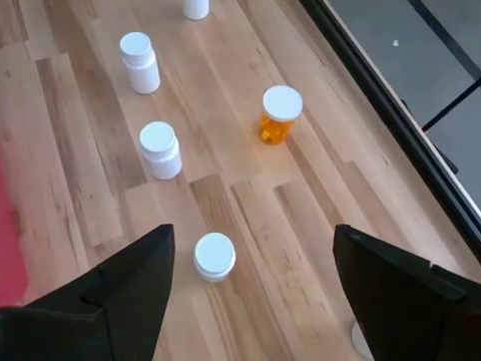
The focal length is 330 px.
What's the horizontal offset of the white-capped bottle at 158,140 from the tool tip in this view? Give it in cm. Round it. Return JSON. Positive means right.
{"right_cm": -8}
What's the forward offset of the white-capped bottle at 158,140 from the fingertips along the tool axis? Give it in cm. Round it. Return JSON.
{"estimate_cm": 23}
